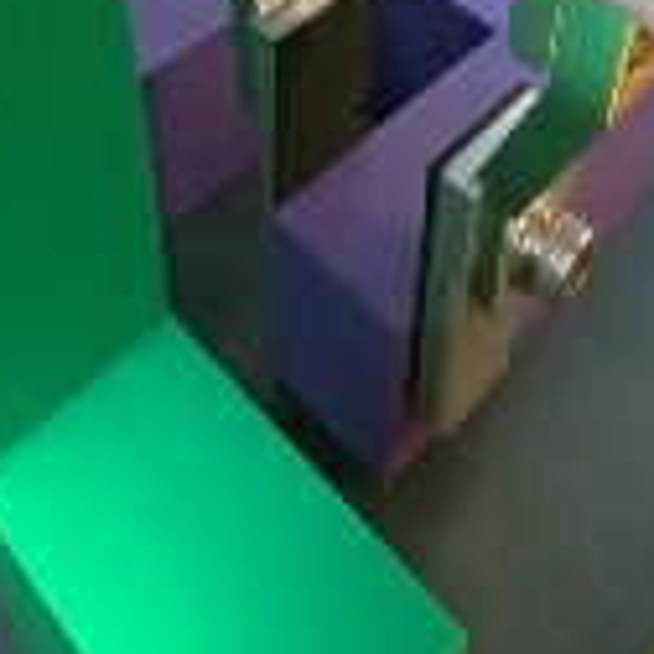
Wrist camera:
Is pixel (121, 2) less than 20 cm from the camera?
yes
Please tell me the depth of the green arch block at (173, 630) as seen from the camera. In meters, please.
0.083 m
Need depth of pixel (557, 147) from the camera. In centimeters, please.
11.6 cm
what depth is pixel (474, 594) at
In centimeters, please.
13.7 cm
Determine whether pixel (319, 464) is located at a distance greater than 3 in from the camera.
yes
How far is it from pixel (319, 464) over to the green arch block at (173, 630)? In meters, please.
0.071 m
